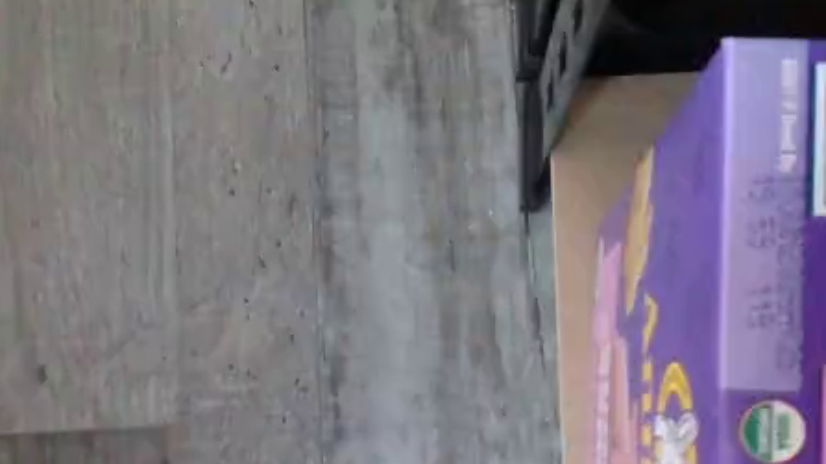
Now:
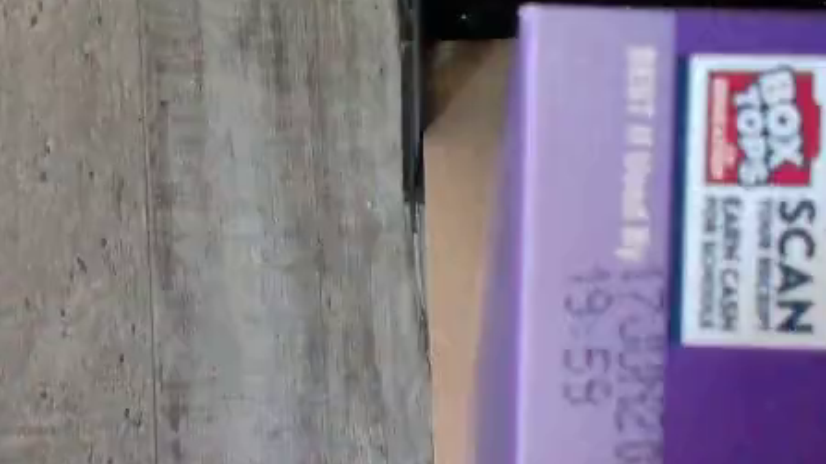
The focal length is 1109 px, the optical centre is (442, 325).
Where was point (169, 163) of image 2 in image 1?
[330, 181]
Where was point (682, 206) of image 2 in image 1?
[813, 142]
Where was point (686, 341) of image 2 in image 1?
[816, 213]
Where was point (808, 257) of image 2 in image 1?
out of view
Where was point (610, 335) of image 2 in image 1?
[774, 211]
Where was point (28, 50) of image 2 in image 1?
[220, 92]
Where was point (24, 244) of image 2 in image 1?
[216, 246]
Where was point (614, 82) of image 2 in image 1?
[774, 77]
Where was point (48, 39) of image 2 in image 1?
[236, 83]
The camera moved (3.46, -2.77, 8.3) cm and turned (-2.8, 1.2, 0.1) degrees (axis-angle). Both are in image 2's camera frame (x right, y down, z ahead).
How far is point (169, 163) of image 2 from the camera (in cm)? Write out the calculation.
In image 1: (330, 181)
Lens distortion: small
Corrected for the turn = (330, 181) rotated by (2.8, -1.2, -0.1) degrees = (305, 125)
Disparity in x = 305 - 169 = 136 px
Pixels from centre = 305 - 442 = -137 px
Depth = (focal length · move right - pixels from centre · move ahead) / disparity = (1109 · 3.46 - (-137) · 8.3) / 136 = (3837.14 - (-1137.1)) / 136 = 4974.24 / 136 = 36.6 cm
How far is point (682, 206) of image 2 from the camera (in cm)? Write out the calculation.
In image 1: (813, 142)
Lens distortion: small
Corrected for the turn = (813, 142) rotated by (2.8, -1.2, -0.1) degrees = (790, 87)
Disparity in y = 87 - 206 = -119 px
Pixels from centre = 87 - 325 = -238 px
Depth = (focal length · move down - pixels from centre · move ahead) / disparity = (1109 · (-2.77) - (-238) · 8.3) / (-119) = (-3071.93 - (-1975.4)) / (-119) = -1096.53 / (-119) = 9.2 cm
